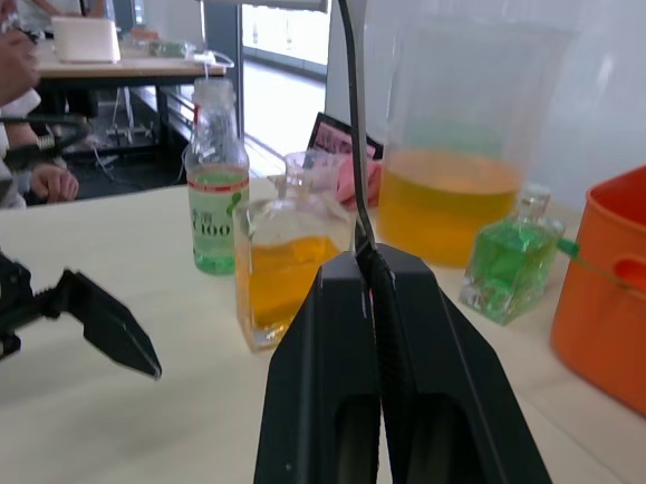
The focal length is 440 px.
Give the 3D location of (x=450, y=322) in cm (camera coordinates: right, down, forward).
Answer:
(2.0, 1.3, 6.9)

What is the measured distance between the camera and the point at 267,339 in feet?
1.257

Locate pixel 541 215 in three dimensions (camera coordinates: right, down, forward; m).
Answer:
(0.217, -0.026, 0.433)

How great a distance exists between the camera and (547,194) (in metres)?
0.430

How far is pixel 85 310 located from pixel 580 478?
12.80 inches

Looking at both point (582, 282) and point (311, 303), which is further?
point (582, 282)

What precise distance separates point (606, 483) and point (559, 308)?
0.133 m

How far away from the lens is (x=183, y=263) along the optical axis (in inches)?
19.22

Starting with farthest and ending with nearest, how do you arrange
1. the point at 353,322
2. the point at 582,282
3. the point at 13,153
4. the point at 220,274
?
the point at 220,274 → the point at 582,282 → the point at 13,153 → the point at 353,322

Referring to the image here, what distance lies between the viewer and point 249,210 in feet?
1.198

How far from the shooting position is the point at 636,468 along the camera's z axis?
298 mm

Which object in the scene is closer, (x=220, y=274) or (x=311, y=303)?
(x=311, y=303)

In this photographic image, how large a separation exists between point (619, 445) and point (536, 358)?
0.295ft

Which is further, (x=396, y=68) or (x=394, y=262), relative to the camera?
(x=396, y=68)

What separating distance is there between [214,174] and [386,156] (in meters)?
0.222

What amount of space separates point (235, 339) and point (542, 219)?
1.040 ft

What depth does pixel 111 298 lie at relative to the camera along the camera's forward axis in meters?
0.235

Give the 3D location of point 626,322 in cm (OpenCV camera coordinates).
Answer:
(22.5, 6.0, 32.3)

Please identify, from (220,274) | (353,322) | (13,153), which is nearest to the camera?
(353,322)

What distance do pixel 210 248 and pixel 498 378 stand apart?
1.417 ft

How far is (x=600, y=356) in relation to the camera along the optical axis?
1.138 feet

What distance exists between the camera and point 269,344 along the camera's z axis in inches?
15.09

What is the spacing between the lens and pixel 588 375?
0.360m
